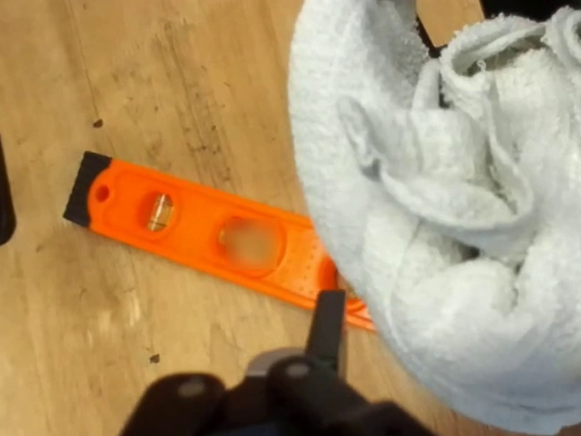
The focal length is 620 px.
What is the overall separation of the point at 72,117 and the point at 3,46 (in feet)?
0.25

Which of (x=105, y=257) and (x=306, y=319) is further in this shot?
(x=105, y=257)

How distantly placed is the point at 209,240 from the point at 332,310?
176mm

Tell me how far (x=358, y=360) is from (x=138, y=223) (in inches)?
5.22

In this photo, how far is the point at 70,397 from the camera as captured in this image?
1.158ft

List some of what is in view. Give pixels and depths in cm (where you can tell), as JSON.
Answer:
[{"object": "orange level", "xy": [207, 233], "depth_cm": 31.5}, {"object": "crumpled towel", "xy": [513, 262]}]

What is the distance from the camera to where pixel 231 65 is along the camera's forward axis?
344 millimetres

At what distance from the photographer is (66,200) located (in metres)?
0.38

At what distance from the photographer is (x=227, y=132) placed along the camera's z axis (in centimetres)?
33.8

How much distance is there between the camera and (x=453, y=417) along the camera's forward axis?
264mm

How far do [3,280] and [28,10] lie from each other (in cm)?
16.6

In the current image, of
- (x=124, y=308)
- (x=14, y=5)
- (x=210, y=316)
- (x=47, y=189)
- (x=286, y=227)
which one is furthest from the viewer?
(x=14, y=5)

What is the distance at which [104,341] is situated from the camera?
34.9 centimetres

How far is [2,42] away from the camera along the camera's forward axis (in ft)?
1.38

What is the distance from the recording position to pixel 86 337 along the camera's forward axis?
355mm

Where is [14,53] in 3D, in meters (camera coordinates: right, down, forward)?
(-0.167, -0.101, 0.414)

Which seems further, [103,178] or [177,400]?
[103,178]

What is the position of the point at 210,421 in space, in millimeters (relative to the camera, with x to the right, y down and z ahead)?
(-13, 34, 107)
